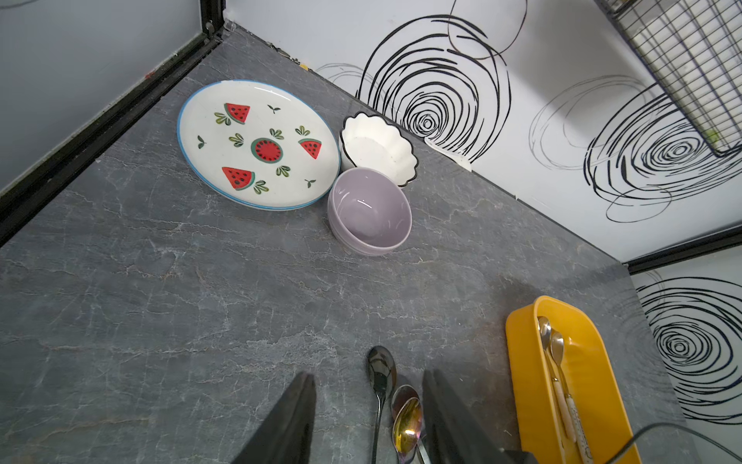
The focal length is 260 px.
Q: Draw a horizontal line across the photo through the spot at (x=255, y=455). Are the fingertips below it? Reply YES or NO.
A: NO
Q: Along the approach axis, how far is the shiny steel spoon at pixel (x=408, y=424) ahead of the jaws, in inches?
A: 4.1
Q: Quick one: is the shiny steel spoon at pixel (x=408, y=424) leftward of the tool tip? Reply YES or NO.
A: NO
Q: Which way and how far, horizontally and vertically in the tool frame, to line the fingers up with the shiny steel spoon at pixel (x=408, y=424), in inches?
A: right by 1.7, then down by 8.5
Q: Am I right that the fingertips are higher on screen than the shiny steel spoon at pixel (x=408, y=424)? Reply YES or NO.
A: YES
